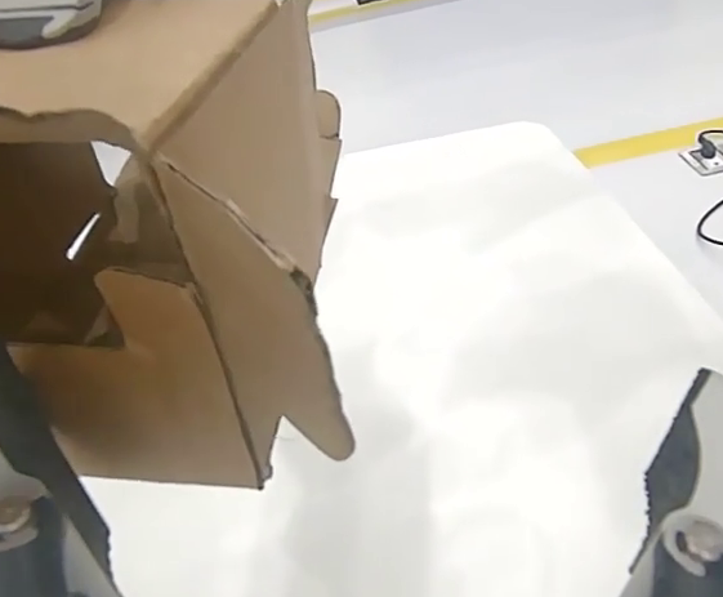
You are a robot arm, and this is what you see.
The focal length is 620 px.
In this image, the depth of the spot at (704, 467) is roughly 9 cm.
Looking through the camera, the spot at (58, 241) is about 18 cm away.
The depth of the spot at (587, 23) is 233 cm.
